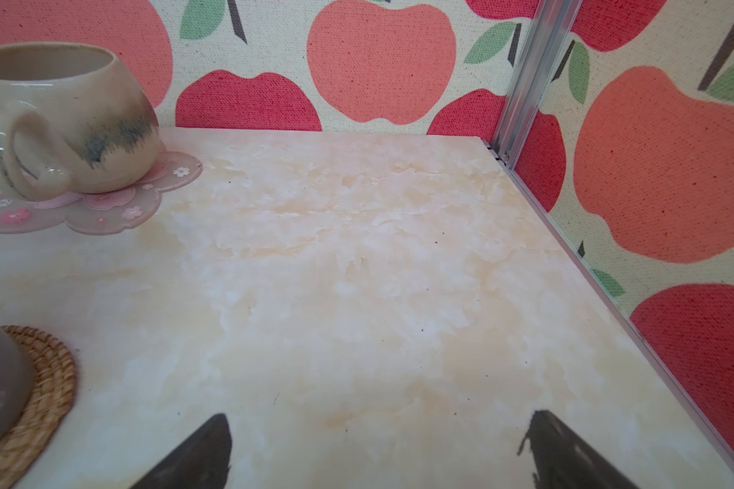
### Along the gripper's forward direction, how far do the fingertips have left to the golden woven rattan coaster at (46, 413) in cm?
about 4.1 centimeters

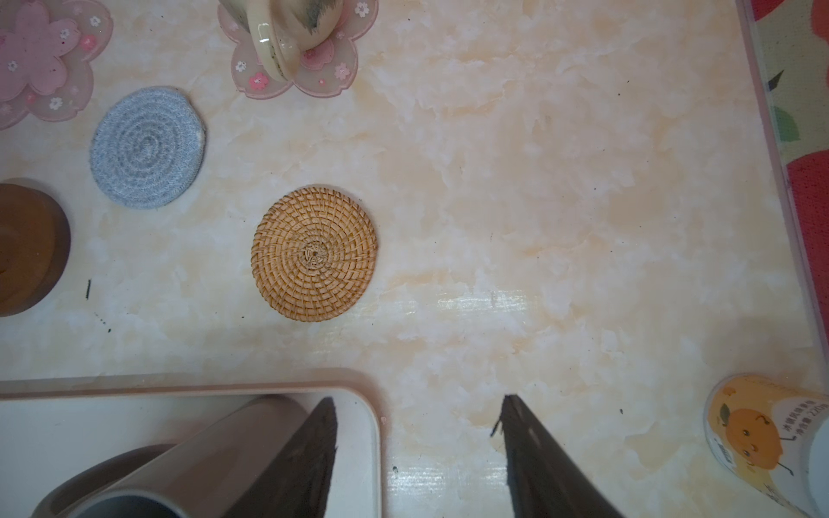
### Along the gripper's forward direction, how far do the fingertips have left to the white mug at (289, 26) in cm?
about 20.7 centimeters

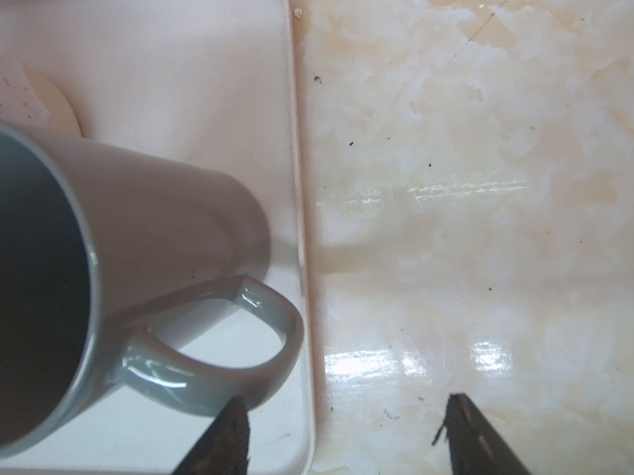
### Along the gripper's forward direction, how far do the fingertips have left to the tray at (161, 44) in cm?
about 16.0 centimeters

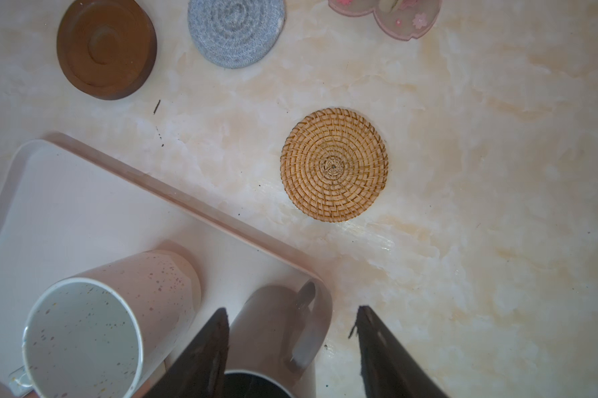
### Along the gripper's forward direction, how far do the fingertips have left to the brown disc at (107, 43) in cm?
about 23.0 centimeters

